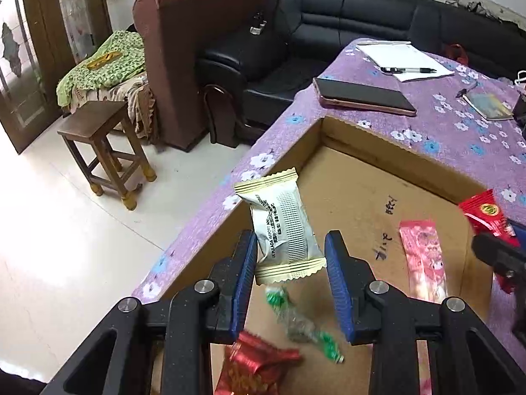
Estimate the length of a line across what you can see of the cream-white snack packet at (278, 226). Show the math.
True size ~ 5.2 cm
Edges: (264, 177), (293, 278)
Apparent size = sqrt((293 - 264)**2 + (278 - 177)**2) = 105 px
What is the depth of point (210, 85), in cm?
124.0
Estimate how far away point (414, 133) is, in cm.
32.6
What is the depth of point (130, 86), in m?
1.246
